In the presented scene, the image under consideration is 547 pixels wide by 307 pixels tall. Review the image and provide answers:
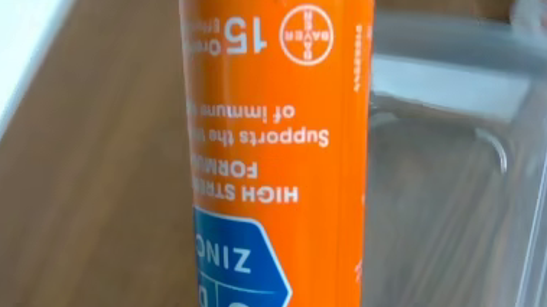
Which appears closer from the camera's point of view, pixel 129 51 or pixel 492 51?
pixel 492 51

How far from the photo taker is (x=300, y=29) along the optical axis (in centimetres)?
6.6

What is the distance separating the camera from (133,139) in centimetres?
39.4

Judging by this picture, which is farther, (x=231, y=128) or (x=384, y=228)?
(x=384, y=228)

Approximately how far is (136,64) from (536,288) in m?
0.350

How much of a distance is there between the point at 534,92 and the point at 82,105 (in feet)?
1.174

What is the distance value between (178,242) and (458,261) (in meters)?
0.202

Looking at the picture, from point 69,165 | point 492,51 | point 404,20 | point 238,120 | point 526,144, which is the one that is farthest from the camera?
point 69,165

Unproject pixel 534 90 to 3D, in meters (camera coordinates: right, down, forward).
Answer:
(0.174, -0.042, 0.310)

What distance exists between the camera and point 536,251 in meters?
0.282

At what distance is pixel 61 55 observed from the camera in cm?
44.3

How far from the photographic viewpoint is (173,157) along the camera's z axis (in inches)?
14.87

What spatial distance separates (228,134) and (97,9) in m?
0.426

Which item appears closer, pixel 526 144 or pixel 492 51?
pixel 526 144

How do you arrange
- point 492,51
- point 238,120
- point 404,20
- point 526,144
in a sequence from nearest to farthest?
point 238,120
point 526,144
point 492,51
point 404,20

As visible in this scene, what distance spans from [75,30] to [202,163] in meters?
0.425

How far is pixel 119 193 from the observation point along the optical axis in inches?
15.11

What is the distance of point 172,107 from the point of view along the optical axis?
392mm

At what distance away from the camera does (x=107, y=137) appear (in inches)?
15.85

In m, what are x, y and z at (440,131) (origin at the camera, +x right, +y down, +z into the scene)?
(0.115, -0.014, 0.321)

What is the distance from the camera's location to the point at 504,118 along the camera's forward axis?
0.311 metres

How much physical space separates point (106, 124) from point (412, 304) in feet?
0.937

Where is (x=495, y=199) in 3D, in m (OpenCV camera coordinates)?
(0.144, 0.030, 0.297)
